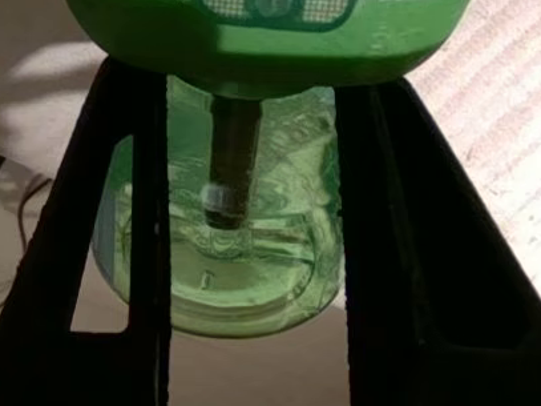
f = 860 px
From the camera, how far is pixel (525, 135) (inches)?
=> Approximately 10.8 in
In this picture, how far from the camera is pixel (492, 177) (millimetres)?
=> Approximately 282 mm
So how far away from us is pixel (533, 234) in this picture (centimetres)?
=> Approximately 30.1 cm
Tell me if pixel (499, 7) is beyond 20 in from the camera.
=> Nope
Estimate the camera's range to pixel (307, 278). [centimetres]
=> Approximately 13.3 cm
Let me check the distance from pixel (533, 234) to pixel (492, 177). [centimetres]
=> Approximately 3.1 cm
